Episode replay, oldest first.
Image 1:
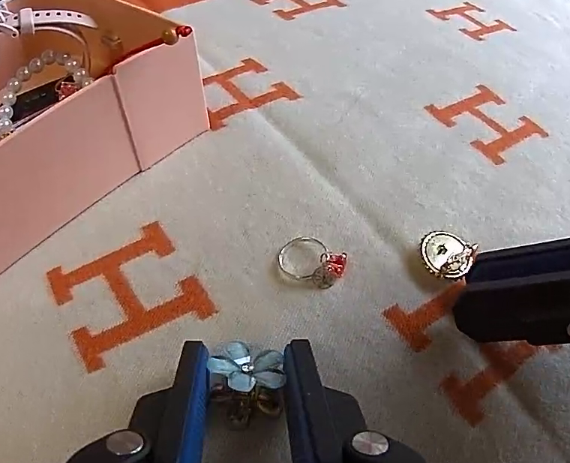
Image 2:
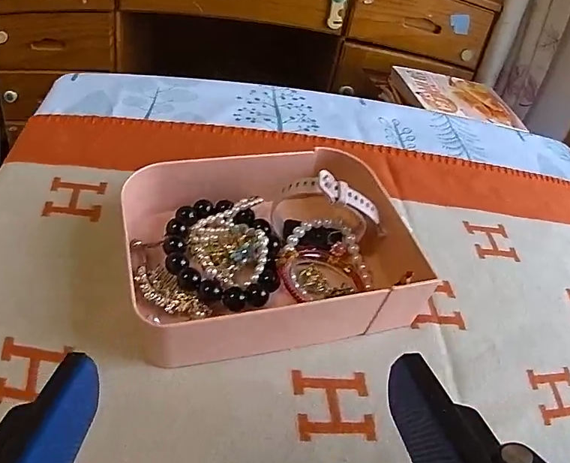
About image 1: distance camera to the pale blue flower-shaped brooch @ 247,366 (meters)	0.12
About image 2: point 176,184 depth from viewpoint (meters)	0.31
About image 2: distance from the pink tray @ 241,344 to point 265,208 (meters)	0.13
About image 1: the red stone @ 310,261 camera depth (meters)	0.15
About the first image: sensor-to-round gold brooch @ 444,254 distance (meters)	0.15
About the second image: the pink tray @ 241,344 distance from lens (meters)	0.25
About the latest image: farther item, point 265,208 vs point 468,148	point 468,148
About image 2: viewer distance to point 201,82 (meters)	0.48
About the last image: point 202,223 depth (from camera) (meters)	0.31
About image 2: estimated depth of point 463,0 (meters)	0.87
